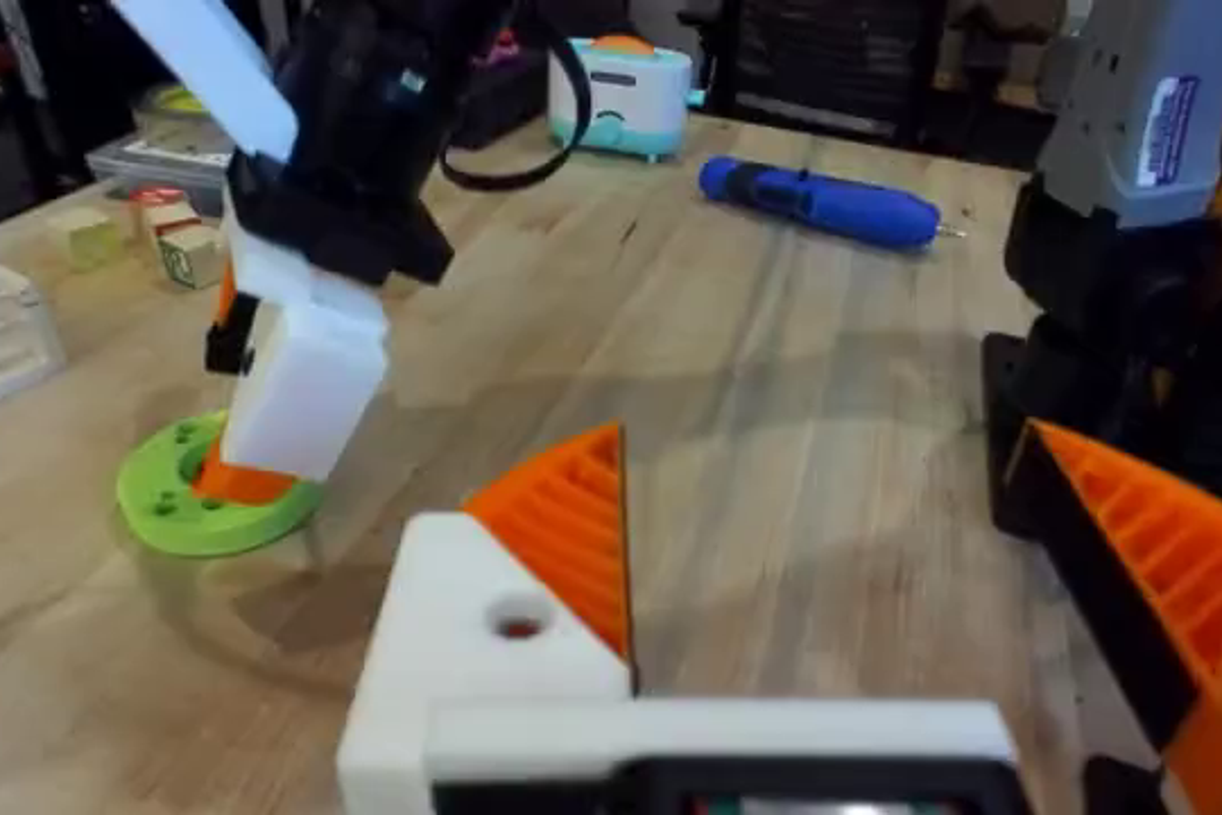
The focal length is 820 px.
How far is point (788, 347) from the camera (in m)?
0.549
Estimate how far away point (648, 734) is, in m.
0.101
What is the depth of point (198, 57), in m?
0.232
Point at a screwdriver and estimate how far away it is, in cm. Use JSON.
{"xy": [870, 213], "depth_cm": 67.3}
